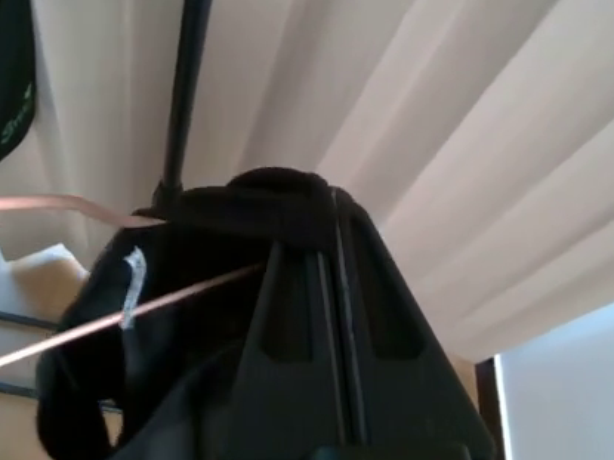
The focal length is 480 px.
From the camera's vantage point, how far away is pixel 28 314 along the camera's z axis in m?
1.095

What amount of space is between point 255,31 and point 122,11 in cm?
17.3

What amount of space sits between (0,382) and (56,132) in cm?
62.0

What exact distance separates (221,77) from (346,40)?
7.58 inches

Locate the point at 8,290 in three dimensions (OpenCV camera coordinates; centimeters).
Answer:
(-72.2, 14.6, 110.2)

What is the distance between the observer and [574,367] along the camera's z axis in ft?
3.395

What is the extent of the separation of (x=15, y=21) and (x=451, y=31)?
522 millimetres

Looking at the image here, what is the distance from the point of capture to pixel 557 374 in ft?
3.520

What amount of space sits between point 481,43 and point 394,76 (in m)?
0.113

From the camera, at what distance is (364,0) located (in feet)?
1.890

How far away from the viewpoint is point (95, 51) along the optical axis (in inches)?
25.06

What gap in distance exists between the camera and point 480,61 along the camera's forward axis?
0.602 metres

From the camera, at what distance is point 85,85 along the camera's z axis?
0.684 m

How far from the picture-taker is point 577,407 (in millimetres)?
1010

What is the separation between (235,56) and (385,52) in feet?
0.684

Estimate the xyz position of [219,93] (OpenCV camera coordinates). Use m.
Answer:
(-0.135, -0.209, 0.719)

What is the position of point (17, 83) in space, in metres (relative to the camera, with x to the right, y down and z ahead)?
(-0.378, -0.191, 0.595)

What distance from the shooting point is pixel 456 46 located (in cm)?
59.5
